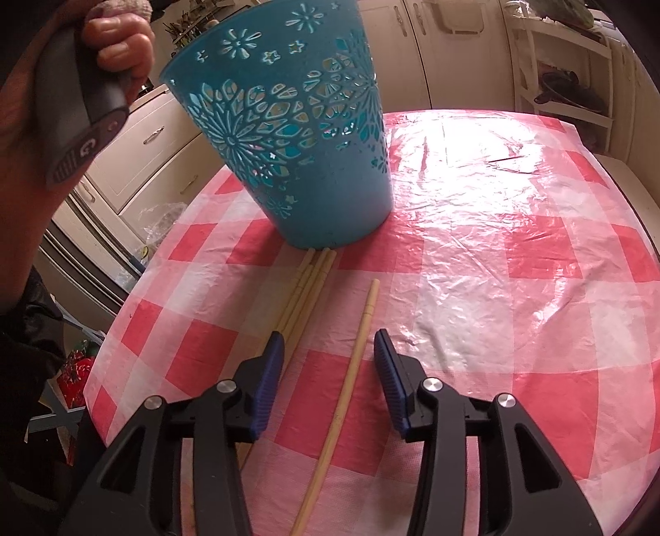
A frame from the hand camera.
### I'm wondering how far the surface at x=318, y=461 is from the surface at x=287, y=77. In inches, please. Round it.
7 inches

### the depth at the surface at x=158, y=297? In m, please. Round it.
0.22 metres

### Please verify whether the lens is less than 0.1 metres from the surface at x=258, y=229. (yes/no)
no

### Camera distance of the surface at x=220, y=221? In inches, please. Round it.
10 inches

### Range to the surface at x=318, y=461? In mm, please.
98 millimetres

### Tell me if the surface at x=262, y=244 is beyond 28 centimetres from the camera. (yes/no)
no

